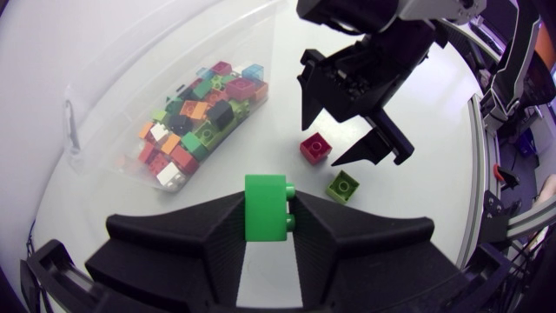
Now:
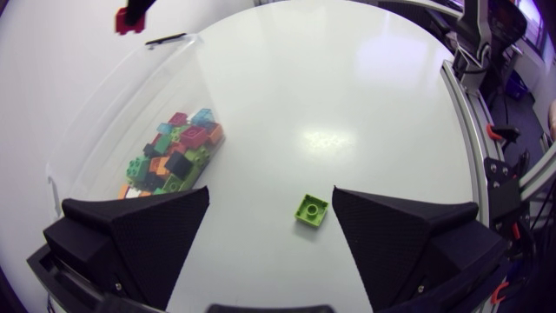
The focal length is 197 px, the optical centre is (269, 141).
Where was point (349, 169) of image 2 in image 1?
hidden
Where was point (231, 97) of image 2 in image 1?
[277, 61]
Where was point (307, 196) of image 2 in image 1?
[342, 172]
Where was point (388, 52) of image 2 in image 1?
[426, 66]
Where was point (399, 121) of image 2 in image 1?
[424, 131]
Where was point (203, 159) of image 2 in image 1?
[243, 113]
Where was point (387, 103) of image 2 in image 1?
[417, 112]
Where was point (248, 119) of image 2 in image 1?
[292, 86]
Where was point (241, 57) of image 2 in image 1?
[289, 26]
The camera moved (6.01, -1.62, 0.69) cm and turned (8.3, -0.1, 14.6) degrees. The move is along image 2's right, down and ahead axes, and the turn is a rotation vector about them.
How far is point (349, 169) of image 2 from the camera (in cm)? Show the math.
In image 1: hidden, so can't triangulate
Depth ≈ 25.7 cm
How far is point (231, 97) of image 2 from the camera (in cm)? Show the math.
In image 1: (277, 61)
Lens distortion: small
With the camera's turn undone = (277, 61) rotated by (-8.3, 0.1, -14.6) degrees = (261, 93)
Disparity in x = 261 - 231 = 30 px
Pixels from centre = 261 - 269 = -8 px
Depth = (focal length · move right - pixels from centre · move ahead) / disparity = (197 · 6.01 - (-8) · 0.69) / 30 = (1183.97 - (-5.52)) / 30 = 1189.49 / 30 = 39.6 cm
